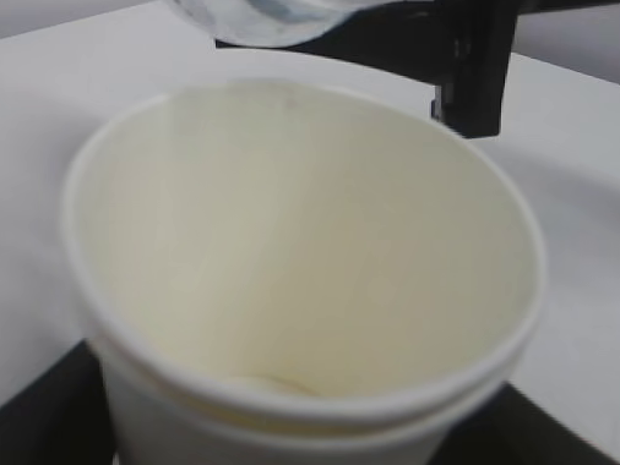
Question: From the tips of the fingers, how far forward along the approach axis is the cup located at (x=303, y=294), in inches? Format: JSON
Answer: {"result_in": 0.8}

